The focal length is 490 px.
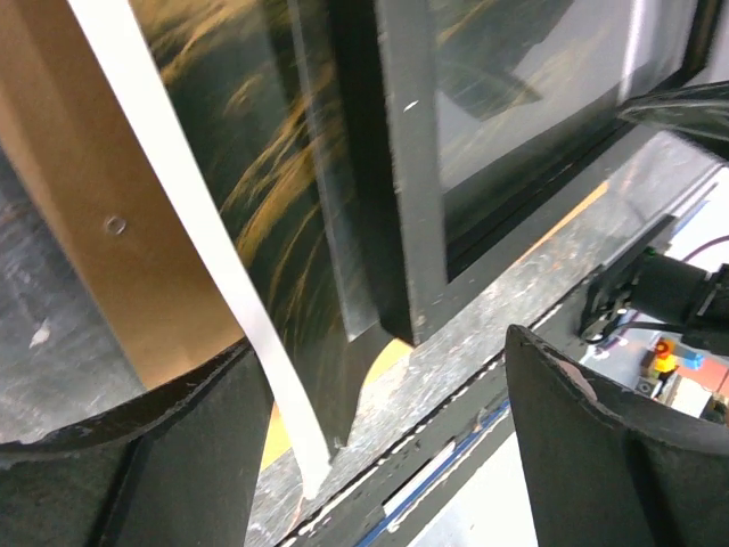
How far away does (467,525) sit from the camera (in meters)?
0.438

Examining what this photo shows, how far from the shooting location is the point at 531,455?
4.59 inches

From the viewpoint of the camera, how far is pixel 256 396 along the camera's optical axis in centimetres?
12.5

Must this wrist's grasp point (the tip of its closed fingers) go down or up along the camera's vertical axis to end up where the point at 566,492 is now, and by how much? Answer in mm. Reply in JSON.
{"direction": "down", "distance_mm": 23}

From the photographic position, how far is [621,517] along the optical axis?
70 mm

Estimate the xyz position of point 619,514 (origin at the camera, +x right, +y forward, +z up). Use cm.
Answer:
(3.8, 7.0, -3.6)

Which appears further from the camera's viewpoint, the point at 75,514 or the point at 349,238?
the point at 349,238

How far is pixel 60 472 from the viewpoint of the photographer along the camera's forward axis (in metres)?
0.055

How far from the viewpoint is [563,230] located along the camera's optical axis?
1.094 ft

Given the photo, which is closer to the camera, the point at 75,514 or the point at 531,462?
the point at 75,514

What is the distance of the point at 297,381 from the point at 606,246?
34.4cm

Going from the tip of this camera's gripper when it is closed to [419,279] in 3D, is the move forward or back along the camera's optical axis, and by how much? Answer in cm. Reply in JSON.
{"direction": "forward", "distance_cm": 2.6}

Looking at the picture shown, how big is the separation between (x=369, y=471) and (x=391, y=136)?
0.663 ft

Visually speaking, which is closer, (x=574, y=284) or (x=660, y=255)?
(x=574, y=284)

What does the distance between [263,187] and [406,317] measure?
0.242 ft

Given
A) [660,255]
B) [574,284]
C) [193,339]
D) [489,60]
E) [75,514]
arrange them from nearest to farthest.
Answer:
[75,514] < [193,339] < [489,60] < [574,284] < [660,255]

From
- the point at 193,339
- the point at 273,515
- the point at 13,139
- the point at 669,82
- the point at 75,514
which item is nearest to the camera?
the point at 75,514

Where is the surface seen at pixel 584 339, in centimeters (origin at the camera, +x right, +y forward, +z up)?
(20.9, 45.2, -6.2)

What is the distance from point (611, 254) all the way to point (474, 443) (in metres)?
0.219

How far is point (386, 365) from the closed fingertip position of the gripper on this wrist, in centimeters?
9.4

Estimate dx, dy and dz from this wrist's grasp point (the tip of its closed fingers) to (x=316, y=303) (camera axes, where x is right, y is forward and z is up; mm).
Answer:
(-24, 22, 9)

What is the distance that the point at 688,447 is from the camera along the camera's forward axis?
0.058m

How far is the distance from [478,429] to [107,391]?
0.283 metres

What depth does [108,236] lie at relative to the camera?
125 millimetres

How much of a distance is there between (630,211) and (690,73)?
0.408 feet

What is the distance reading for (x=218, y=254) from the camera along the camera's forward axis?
0.447ft

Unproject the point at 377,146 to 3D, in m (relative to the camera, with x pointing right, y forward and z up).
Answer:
(0.004, 0.143, 0.037)
